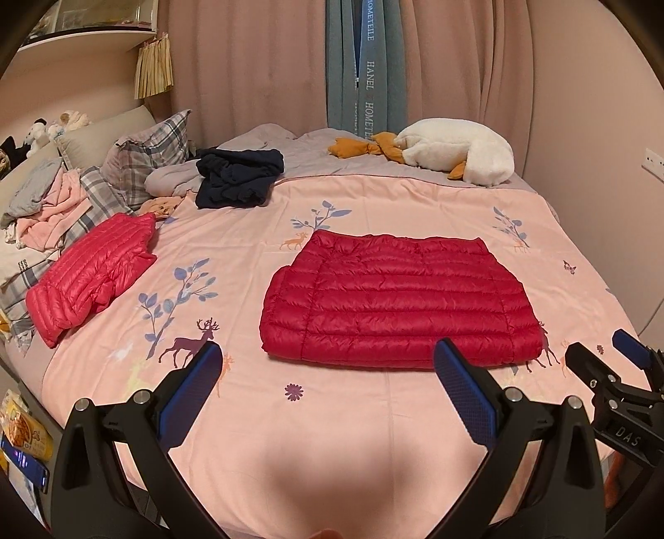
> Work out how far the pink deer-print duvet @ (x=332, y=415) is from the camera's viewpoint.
The camera is 282 millimetres from the pink deer-print duvet @ (x=332, y=415).
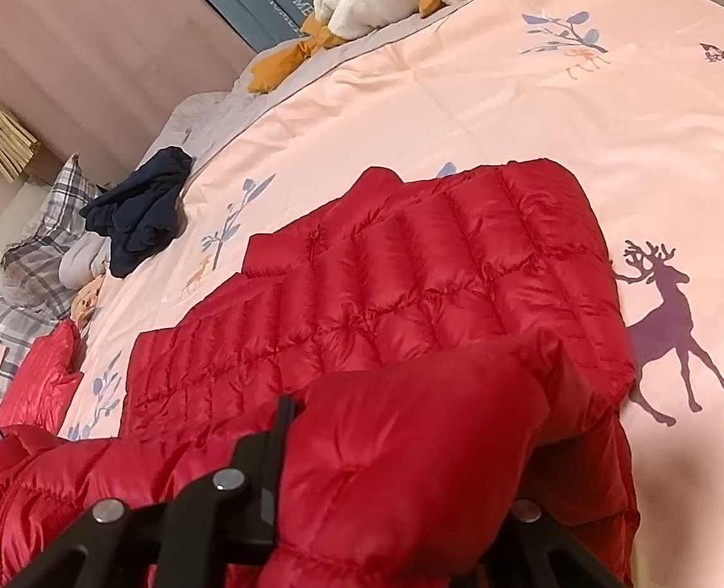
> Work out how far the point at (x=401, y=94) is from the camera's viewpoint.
The camera is 529 millimetres from the point at (x=401, y=94).
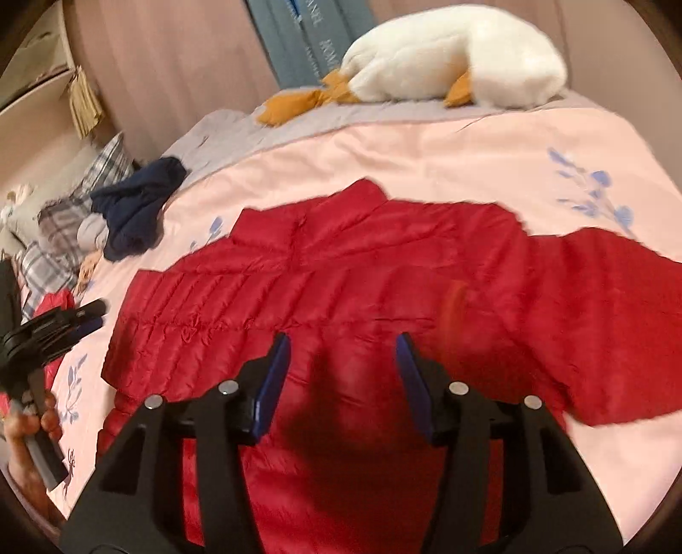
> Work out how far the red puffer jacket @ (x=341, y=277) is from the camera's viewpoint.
The camera is 200 millimetres from the red puffer jacket @ (x=341, y=277).
